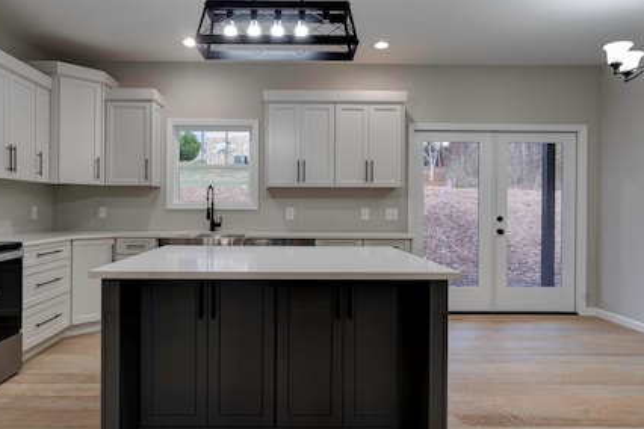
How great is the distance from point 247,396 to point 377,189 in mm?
3017

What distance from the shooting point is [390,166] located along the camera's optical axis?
4421 millimetres

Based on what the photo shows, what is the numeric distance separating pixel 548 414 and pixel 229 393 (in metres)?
1.82

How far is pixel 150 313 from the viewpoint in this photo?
198 cm

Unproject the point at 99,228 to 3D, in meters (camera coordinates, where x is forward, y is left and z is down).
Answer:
(4.42, 2.37, 0.15)

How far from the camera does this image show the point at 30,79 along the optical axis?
348 cm

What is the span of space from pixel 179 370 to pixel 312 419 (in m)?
0.67

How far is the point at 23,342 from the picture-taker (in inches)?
115

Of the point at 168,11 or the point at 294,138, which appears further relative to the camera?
the point at 294,138

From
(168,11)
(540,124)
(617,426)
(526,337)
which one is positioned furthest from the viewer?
(540,124)

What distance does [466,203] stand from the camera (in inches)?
190

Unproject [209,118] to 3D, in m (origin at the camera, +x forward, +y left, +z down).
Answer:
(4.52, 1.21, -1.02)

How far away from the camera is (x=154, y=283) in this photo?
1.96 m

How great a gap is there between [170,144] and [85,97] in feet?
2.97

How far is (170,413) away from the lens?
6.62ft

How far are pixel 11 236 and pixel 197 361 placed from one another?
8.61 ft

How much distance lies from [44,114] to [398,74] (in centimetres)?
350

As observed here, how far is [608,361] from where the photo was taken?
3.45m

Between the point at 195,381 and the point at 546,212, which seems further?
the point at 546,212

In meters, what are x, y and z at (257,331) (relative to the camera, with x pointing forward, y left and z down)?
(2.04, 0.31, 0.55)

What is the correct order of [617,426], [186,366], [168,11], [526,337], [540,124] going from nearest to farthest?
[186,366] < [617,426] < [168,11] < [526,337] < [540,124]

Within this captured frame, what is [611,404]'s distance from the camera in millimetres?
2723
